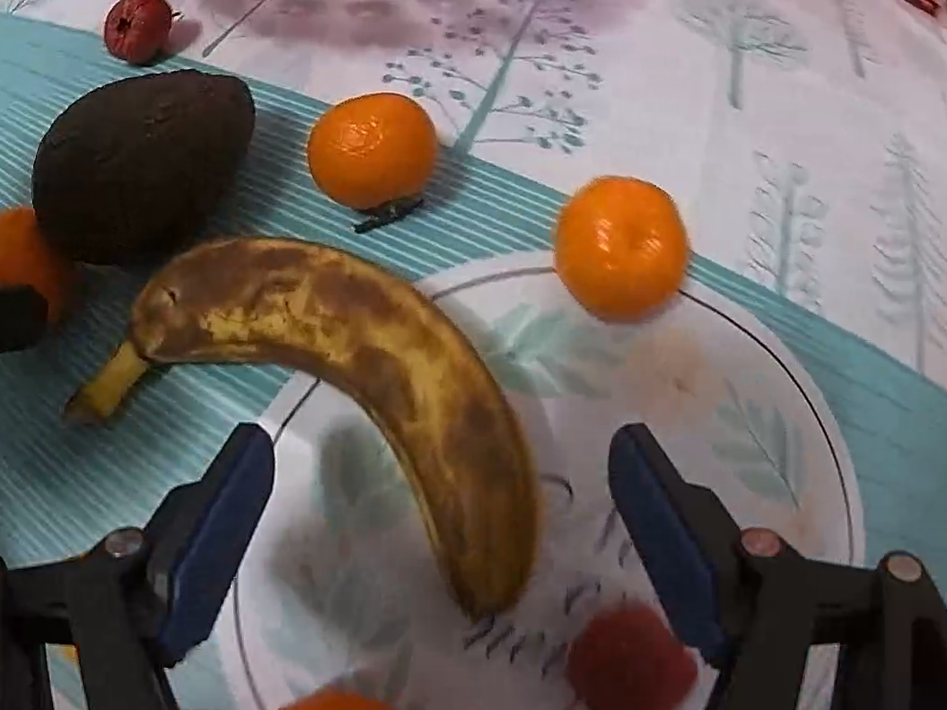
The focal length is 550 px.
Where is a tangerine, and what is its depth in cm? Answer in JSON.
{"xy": [620, 239], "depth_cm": 14.1}
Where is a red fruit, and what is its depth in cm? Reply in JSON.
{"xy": [630, 672], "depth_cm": 9.7}
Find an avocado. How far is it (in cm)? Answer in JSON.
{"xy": [132, 170], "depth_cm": 13.3}
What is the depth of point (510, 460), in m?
0.121
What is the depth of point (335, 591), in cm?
12.8
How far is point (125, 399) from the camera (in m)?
0.148
